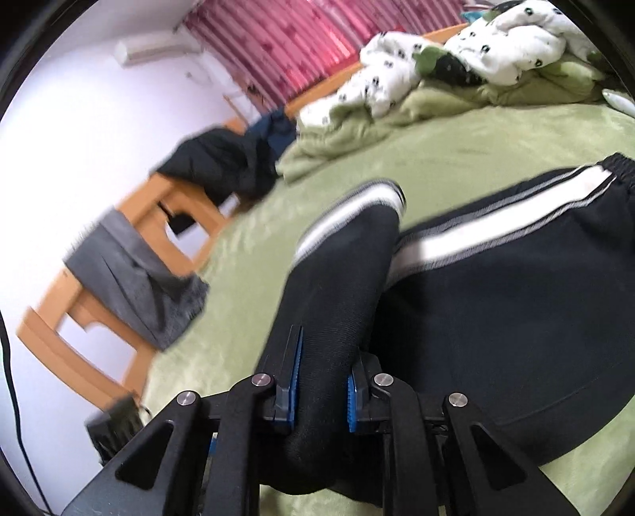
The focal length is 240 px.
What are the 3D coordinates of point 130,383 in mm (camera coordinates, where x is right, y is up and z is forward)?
(-508, -302, 453)

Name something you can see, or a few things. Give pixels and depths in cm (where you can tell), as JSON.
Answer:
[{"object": "green bed", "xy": [238, 318], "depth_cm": 42.9}, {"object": "black striped pants", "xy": [496, 318]}]

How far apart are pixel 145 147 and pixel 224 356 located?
1.92m

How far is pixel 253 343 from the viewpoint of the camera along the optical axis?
0.35m

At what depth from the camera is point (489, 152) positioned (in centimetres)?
31.8

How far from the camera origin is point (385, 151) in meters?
0.57

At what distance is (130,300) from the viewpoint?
20.23 inches

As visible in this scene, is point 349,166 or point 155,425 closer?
point 155,425

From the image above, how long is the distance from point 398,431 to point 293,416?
0.106ft

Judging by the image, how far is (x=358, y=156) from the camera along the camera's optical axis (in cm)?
65.5

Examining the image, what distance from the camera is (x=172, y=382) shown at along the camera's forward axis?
1.331ft

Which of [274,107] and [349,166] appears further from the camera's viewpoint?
[274,107]

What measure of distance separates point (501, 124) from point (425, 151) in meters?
0.20

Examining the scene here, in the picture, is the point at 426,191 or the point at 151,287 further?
the point at 151,287

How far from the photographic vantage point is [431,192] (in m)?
0.34

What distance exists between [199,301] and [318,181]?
1.571 feet

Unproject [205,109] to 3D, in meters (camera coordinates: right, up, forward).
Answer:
(-1.176, 1.619, 1.887)

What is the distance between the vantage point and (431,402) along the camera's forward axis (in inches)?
2.63
